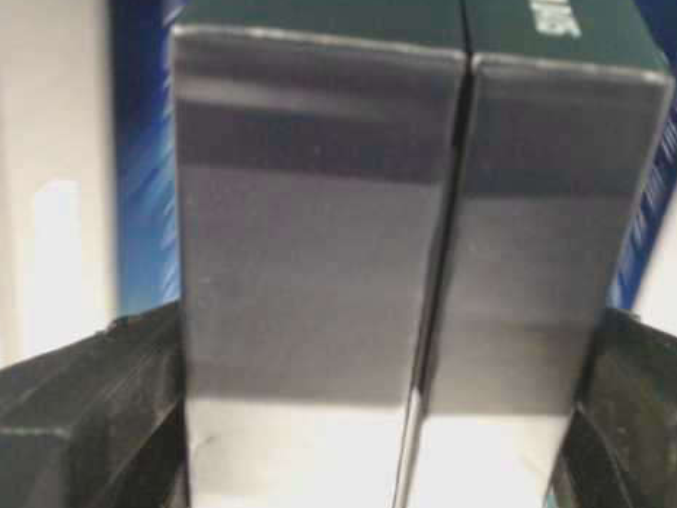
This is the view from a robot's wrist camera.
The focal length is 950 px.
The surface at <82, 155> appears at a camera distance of 6.6 in.
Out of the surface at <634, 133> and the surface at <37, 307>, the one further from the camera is the surface at <37, 307>.
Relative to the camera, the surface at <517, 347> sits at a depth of 4.7 in.
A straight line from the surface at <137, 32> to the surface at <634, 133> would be 3.7 in long.
